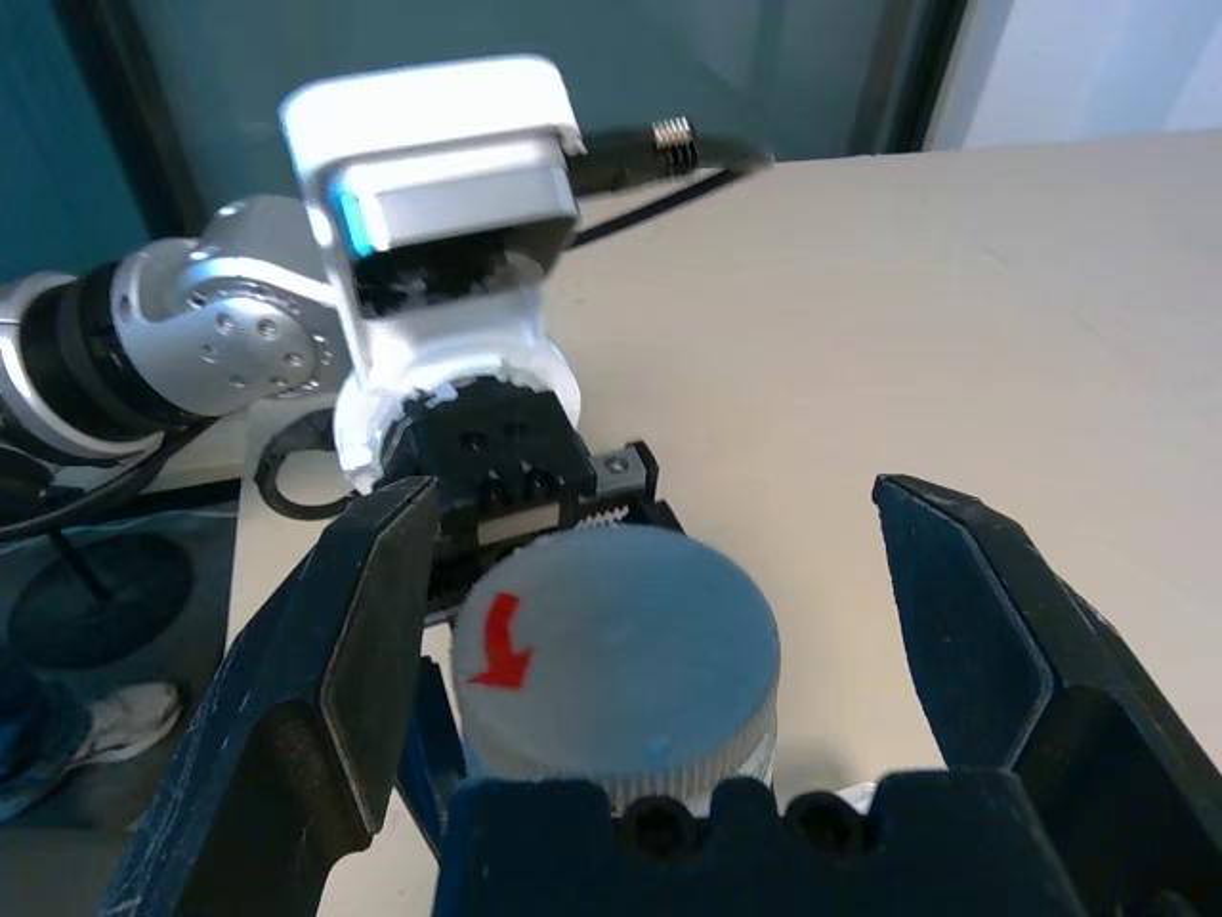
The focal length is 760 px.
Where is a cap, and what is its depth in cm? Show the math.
Location: (621, 660)
Endpoints: (453, 665), (779, 665)
Span in pixels = 779 - 453 = 326 px
Actual span ≈ 5.3 cm
Distance from the camera = focal length × actual span / span in pixels = 760 × 5.3 / 326 = 12.4 cm
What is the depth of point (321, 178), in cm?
14.0
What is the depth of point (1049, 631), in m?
0.08
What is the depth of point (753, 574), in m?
0.39
